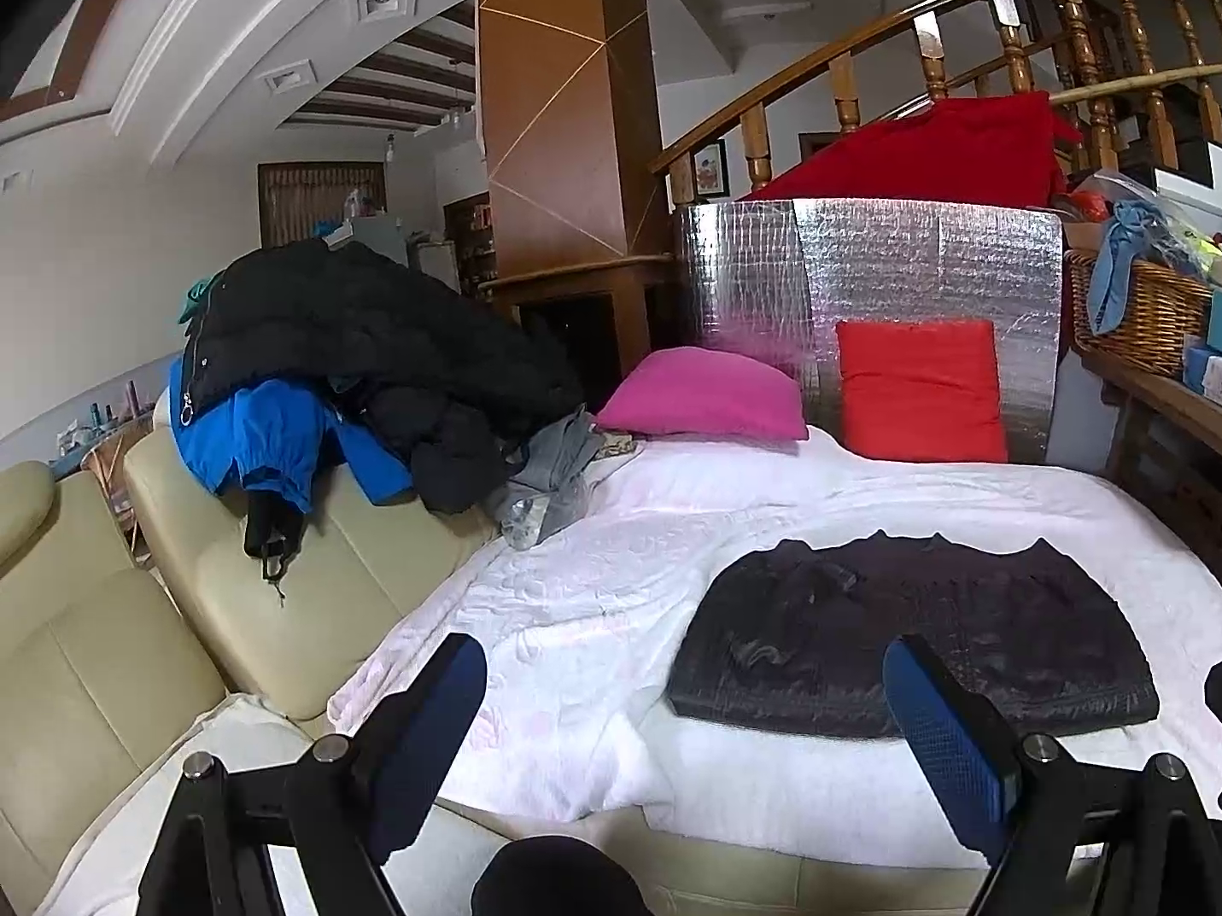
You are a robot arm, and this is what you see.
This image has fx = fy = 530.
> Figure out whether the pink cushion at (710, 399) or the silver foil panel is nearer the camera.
the pink cushion
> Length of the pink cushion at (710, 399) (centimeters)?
~37.3 centimetres
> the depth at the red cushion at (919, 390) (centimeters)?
~113.0 centimetres
